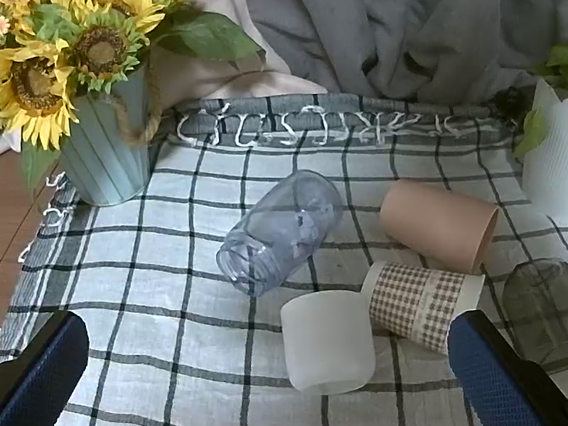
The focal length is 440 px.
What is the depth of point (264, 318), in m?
0.37
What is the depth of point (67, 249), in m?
0.44
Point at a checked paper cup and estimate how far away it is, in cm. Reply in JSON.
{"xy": [423, 307], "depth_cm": 30.5}
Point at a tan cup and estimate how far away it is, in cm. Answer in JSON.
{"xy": [438, 215], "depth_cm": 37.3}
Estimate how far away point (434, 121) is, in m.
0.56
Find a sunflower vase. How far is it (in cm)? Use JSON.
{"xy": [107, 148], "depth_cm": 43.4}
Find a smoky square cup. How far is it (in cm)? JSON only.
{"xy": [551, 309], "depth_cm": 34.1}
